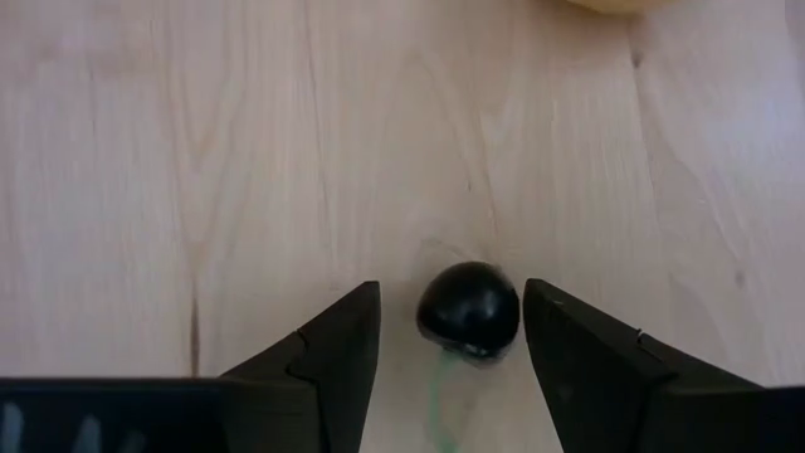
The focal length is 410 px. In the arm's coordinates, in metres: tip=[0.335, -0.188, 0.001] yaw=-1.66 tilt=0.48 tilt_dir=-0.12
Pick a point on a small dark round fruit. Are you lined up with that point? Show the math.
Small dark round fruit: at (468, 308)
Spot straight below the gripper: (443, 301)
Error right in the picture ≈ 0.005 m
Error up in the picture ≈ -0.002 m
Picture right, in the arm's axes = (cos(yaw), sin(yaw)) = (cos(-1.66), sin(-1.66)) = (-0.089, -0.996)
Picture up, in the arm's axes = (-sin(yaw), cos(yaw)) = (0.996, -0.089)
Move = error right · picture right + error up · picture up = 0.005 · (-0.089, -0.996) + (-0.002) · (0.996, -0.089) = (-0.002, -0.005) m
New position = tip + move = (0.335, -0.188) + (-0.002, -0.005) = (0.333, -0.193) m
Length of the move = √((-0.002)² + (-0.005)²) = 0.005 m
Lined up (within 0.02 m)? 0.005 < 0.02, so yes
